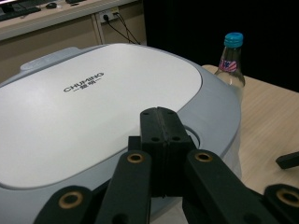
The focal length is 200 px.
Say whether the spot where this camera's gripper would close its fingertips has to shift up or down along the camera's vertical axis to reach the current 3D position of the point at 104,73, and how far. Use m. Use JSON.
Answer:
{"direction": "up", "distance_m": 0.043}

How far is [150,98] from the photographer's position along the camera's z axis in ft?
0.47

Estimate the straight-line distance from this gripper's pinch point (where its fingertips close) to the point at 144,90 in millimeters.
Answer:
50

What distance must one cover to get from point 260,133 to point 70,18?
138.6cm

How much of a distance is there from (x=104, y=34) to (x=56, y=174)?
1706 mm

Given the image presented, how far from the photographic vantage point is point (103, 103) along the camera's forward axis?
14.5 cm

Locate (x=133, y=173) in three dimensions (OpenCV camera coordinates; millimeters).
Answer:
(-5, 20, 65)

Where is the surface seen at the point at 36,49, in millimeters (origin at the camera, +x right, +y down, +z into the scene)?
(-771, -429, 1338)

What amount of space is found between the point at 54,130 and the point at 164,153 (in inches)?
2.88

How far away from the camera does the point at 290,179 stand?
14.16 inches

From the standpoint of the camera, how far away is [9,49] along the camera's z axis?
4.064 ft

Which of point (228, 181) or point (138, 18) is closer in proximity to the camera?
point (228, 181)

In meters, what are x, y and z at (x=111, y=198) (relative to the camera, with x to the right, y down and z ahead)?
(-0.010, 0.024, 0.055)

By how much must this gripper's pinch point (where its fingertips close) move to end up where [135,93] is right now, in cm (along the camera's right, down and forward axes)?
(-1.5, -2.2, 4.3)

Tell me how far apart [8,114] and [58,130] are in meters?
0.06

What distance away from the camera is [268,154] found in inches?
15.91

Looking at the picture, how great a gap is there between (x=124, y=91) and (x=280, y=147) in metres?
0.39

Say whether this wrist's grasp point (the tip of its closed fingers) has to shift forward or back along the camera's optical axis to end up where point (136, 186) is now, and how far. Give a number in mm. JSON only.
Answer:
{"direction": "back", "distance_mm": 55}

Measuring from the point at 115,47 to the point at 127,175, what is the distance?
0.615ft

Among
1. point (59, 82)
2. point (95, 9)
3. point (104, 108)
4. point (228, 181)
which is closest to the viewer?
point (228, 181)

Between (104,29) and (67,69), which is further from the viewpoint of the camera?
(104,29)

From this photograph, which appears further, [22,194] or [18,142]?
[18,142]

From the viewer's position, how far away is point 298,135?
43.4cm

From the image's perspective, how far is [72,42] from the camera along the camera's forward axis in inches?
58.13

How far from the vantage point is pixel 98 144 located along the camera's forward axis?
9.9 centimetres

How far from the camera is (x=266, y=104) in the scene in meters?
0.52

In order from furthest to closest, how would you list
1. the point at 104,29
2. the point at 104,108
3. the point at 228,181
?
1. the point at 104,29
2. the point at 104,108
3. the point at 228,181
